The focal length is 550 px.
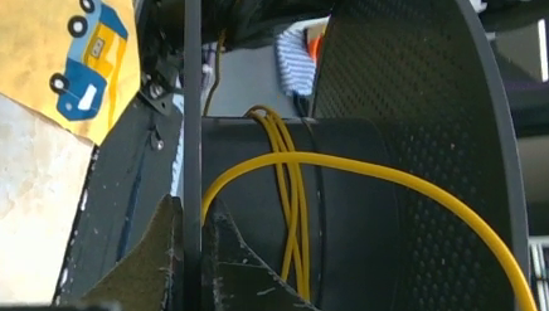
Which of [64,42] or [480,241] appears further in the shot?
[64,42]

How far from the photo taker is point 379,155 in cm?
17.7

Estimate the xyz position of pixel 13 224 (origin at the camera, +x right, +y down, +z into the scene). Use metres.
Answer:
(-0.180, 0.048, 0.354)

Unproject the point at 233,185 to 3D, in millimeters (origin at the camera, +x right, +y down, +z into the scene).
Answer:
(-13, 9, 167)

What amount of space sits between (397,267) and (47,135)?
1.024 ft

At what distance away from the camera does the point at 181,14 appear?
0.526 meters

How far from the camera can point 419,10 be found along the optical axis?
17.0 cm

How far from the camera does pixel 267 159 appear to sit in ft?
0.552

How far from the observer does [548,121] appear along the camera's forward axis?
16.580ft

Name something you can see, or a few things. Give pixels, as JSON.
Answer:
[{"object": "thin yellow wire", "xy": [290, 202]}]

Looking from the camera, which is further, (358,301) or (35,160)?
(35,160)

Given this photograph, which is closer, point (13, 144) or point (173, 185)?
point (13, 144)

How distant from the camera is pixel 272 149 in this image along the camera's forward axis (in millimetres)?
182

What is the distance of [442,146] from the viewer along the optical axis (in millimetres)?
148

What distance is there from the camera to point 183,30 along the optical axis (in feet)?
1.747

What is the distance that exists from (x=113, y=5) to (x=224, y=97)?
25.6 centimetres

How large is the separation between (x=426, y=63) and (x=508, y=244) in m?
0.062

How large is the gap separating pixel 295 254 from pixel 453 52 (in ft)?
0.235
